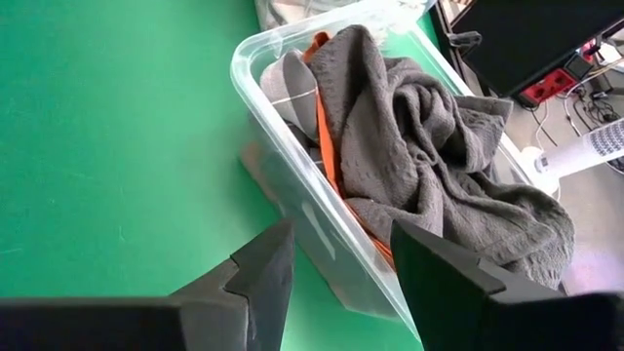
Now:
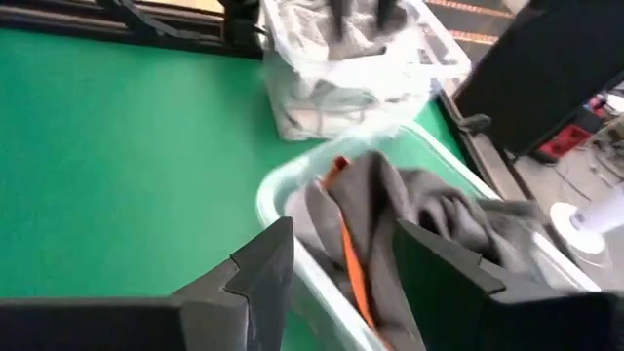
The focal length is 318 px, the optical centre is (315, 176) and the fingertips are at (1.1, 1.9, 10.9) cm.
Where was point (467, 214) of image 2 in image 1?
[442, 105]
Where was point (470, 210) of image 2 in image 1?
[445, 101]
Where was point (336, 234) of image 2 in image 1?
[311, 107]
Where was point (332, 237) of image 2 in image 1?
[307, 110]
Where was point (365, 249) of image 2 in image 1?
[338, 124]
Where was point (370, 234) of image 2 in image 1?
[346, 111]
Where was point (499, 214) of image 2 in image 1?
[472, 112]
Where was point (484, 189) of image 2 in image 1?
[463, 89]
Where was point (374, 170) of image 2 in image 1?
[357, 46]
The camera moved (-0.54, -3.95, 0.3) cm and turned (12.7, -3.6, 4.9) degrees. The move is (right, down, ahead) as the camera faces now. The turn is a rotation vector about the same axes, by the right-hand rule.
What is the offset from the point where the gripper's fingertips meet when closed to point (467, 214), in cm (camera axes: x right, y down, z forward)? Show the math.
In image 1: (442, 105)
Lens distortion: small
Corrected for the turn = (442, 105) rotated by (-12.7, 3.6, -4.9) degrees = (458, 164)
Parallax in y = 164 - 214 = -50 px
Pixels from centre = 164 - 176 = -12 px
Depth = (focal length · move down - pixels from centre · move ahead) / parallax = (318 · (-3.95) - (-12) · 0.3) / (-50) = (-1256.1 - (-3.6)) / (-50) = -1252.5 / (-50) = 25.1 cm
Right of the camera ≈ 12.2 cm
Down from the camera ≈ 3.1 cm
Offset = (right, down, depth) - fingertips = (12.2, 3.1, 25.1) - (1.1, 1.9, 10.9) = (11.1, 1.2, 14.2) cm
Would the fingertips close on that exact spot? no
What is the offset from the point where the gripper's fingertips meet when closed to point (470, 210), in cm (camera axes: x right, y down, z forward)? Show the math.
In image 1: (445, 101)
Lens distortion: small
Corrected for the turn = (445, 101) rotated by (-12.7, 3.6, -4.9) degrees = (461, 160)
Parallax in y = 160 - 210 = -50 px
Pixels from centre = 160 - 176 = -16 px
Depth = (focal length · move down - pixels from centre · move ahead) / parallax = (318 · (-3.95) - (-16) · 0.3) / (-50) = (-1256.1 - (-4.8)) / (-50) = -1251.3 / (-50) = 25.0 cm
Right of the camera = (x - centre x) · depth / focal length = (470 - 315) · 25.0 / 318 = 12.2 cm
Down from the camera = (y - centre y) · depth / focal length = (210 - 176) · 25.0 / 318 = 2.7 cm
Offset = (right, down, depth) - fingertips = (12.2, 2.7, 25.0) - (1.1, 1.9, 10.9) = (11.1, 0.8, 14.1) cm
Would the fingertips close on that exact spot? no
